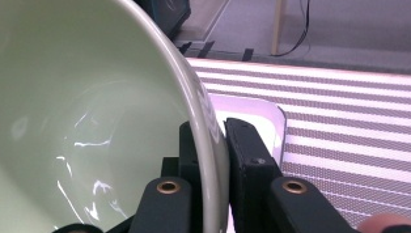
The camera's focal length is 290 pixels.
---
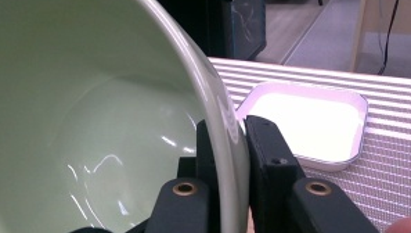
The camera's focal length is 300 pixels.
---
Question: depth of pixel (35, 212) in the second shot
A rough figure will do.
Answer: It's about 6 inches away.

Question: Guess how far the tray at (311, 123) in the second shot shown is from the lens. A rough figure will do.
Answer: Roughly 15 inches.

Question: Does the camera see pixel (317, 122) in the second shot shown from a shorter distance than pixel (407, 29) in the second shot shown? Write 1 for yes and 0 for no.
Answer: 1

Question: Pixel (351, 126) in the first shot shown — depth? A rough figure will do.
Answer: Looks like 11 inches.

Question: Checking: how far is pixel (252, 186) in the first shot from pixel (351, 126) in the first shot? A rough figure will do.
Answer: Around 10 inches, point to point.

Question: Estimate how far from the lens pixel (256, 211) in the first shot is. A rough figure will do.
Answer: Estimated at 3 inches.

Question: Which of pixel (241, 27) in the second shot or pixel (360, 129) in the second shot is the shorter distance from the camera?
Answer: It looks like pixel (360, 129) in the second shot is nearer.

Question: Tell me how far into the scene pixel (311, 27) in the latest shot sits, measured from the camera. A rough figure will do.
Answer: It's about 98 inches away.

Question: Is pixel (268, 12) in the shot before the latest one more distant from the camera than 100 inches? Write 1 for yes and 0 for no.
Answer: 0

